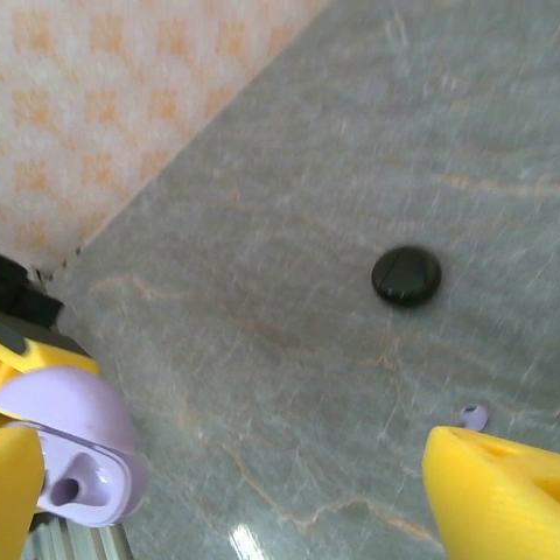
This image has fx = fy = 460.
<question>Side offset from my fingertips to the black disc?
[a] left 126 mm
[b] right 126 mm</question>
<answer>b</answer>
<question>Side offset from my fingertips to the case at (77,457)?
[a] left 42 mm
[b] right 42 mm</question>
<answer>a</answer>
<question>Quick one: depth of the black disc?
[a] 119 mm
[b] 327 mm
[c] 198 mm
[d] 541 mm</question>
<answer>b</answer>
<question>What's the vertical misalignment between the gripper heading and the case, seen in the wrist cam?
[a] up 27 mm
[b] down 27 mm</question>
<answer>b</answer>
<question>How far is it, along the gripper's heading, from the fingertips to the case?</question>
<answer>21 mm.</answer>
